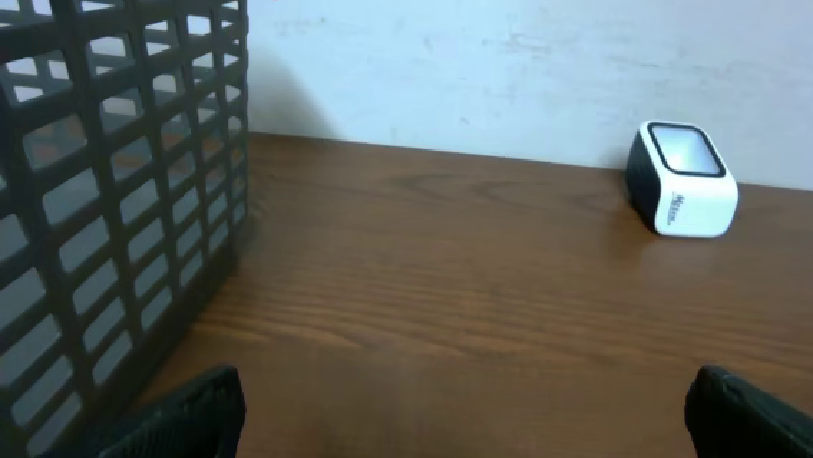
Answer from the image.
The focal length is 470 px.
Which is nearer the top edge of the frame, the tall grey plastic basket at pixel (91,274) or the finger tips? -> the tall grey plastic basket at pixel (91,274)
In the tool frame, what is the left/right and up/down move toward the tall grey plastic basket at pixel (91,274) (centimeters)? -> left 16.2, down 3.6
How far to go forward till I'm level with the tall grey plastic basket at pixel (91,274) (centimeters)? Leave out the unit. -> 10.1
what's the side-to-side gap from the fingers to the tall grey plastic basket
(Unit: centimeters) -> left 16.2
